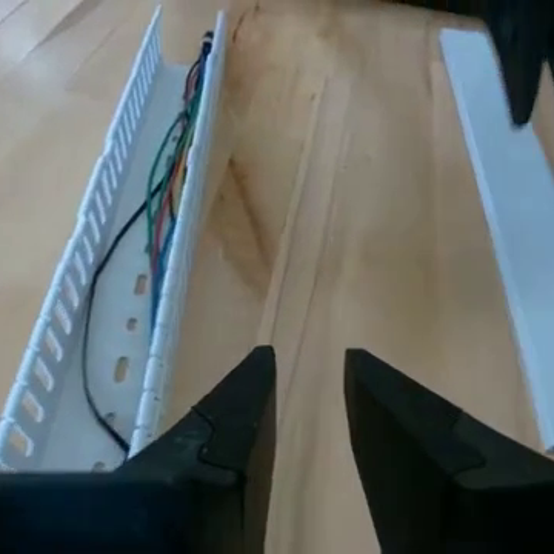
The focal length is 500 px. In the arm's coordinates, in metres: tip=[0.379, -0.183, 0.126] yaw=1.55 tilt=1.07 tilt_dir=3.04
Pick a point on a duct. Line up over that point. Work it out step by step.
Duct: pixel (116, 277)
Where the gripper would land: (247, 522)
Error right in the picture ≈ -0.075 m
Error up in the picture ≈ 0.119 m
Picture right, in the arm's axes = (cos(yaw), sin(yaw)) = (cos(1.55), sin(1.55)) = (0.021, 1.000)
Picture up, in the arm's axes = (-sin(yaw), cos(yaw)) = (-1.000, 0.021)
Move = error right × picture right + error up × picture up = -0.075 × (0.021, 1.000) + 0.119 × (-1.000, 0.021) = (-0.121, -0.073) m
Goal = tip + move = (0.379, -0.183) + (-0.121, -0.073) = (0.258, -0.256) m
Length of the move = √((-0.121)² + (-0.073)²) = 0.141 m
Already lined up (within 0.02 m)? 0.141 ≥ 0.02, so no
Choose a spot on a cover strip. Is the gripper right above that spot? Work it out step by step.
Cover strip: pixel (539, 262)
Where the gripper would land: (247, 522)
Error right in the picture ≈ 0.172 m
Error up in the picture ≈ 0.149 m
Picture right, in the arm's axes = (cos(yaw), sin(yaw)) = (cos(1.55), sin(1.55)) = (0.021, 1.000)
Picture up, in the arm's axes = (-sin(yaw), cos(yaw)) = (-1.000, 0.021)
Move = error right × picture right + error up × picture up = 0.172 × (0.021, 1.000) + 0.149 × (-1.000, 0.021) = (-0.145, 0.175) m
Goal = tip + move = (0.379, -0.183) + (-0.145, 0.175) = (0.234, -0.008) m
Length of the move = √((-0.145)² + 0.175²) = 0.227 m
Lined up (within 0.02 m)? 0.227 ≥ 0.02, so no
